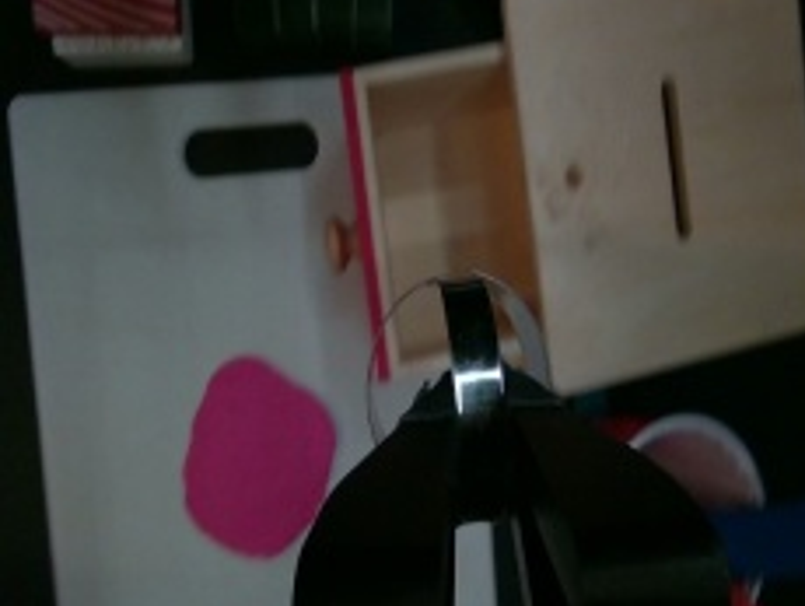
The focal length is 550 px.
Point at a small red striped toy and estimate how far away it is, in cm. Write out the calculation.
Location: (113, 1)
Edge pixels: (33, 15), (187, 15)
Apparent size = 187 - 33 = 154 px
Actual size ≈ 8.4 cm
Distance = focal length · actual size / apparent size = 550 · 8.4 / 154 = 30.0 cm
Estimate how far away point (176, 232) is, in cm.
33.6
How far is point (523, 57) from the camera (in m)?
0.248
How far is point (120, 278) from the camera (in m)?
0.333
